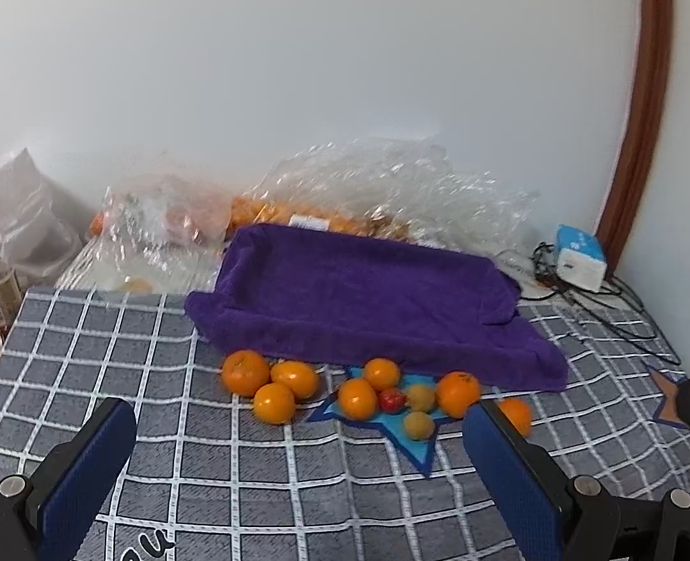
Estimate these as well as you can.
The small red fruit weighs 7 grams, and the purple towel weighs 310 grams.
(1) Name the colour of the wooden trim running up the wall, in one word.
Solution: Brown
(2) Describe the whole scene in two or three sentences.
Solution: Several orange fruits, a small red fruit and two brownish round items lie on a grey checked cloth with star designs. Behind them is a purple towel draped into a tray-like shape, with clear plastic bags against a pale wall. Two blue-padded gripper fingers reach in from the lower corners.
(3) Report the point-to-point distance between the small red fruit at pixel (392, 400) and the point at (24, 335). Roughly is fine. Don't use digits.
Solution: Thirty-seven centimetres.
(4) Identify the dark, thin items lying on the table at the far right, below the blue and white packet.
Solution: They are black cables.
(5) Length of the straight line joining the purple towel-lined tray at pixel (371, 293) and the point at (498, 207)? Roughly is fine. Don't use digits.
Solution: Twenty-nine centimetres.
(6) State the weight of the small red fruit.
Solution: The small red fruit weighs 7 grams.
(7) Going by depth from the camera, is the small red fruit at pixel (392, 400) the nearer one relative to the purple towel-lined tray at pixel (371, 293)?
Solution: Yes.
